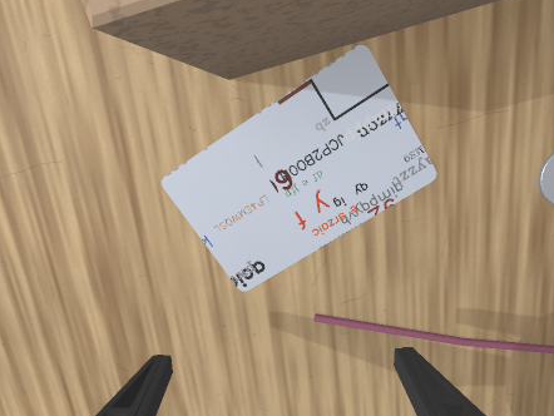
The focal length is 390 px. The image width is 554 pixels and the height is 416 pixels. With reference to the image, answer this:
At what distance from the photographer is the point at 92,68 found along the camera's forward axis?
0.135m

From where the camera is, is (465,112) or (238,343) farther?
(238,343)

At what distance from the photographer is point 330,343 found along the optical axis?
0.525 feet

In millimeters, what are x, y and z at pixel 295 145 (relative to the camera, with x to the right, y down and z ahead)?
(6, -22, 139)

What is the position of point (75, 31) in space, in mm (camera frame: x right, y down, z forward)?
(-67, -59, 132)

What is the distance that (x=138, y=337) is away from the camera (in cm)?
16.2

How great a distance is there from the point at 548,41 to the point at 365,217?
82mm

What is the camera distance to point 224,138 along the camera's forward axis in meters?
0.139

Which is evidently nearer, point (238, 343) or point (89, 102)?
point (89, 102)

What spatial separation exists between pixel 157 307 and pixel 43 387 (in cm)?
6.6

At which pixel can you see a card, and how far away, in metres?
[302, 171], 0.141 metres

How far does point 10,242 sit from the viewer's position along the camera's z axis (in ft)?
0.500

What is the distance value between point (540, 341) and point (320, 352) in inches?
3.49

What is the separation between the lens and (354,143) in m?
0.138

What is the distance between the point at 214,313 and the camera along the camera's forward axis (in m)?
0.158

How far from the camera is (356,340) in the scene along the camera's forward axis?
6.27 inches
